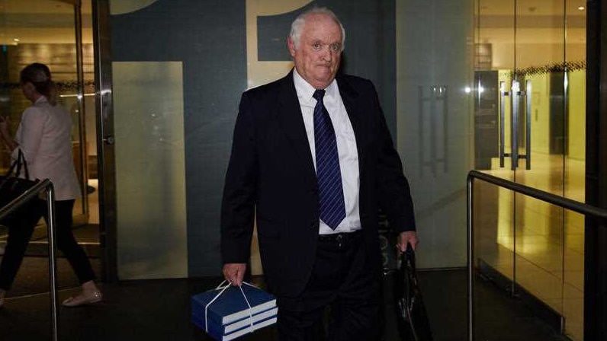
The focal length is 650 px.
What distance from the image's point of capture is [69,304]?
437 centimetres

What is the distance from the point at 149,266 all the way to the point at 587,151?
3211mm

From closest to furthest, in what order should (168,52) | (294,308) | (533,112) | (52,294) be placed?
(294,308), (52,294), (533,112), (168,52)

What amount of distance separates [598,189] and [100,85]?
341 centimetres

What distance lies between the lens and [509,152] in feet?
14.4

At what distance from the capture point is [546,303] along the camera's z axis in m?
3.89

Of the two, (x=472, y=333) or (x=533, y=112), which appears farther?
(x=533, y=112)

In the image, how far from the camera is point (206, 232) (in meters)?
4.93

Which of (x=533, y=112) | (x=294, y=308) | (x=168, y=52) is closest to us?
(x=294, y=308)

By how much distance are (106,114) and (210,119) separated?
2.48ft

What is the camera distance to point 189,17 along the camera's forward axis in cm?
477

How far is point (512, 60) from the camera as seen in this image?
4301 millimetres

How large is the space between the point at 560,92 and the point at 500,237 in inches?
57.1

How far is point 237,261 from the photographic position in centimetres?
231

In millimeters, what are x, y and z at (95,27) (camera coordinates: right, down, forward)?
(-1510, -1039, 4723)

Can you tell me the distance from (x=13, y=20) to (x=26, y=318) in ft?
7.23

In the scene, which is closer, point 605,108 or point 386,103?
point 605,108

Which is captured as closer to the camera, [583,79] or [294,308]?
[294,308]

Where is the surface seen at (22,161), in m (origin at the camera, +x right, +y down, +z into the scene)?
(-1.77, -0.06, 4.10)

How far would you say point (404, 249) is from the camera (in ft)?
8.08

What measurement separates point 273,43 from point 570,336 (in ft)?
9.16

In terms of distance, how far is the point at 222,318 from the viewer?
224 centimetres

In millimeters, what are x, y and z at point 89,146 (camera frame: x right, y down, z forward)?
(-2179, -245, 6621)
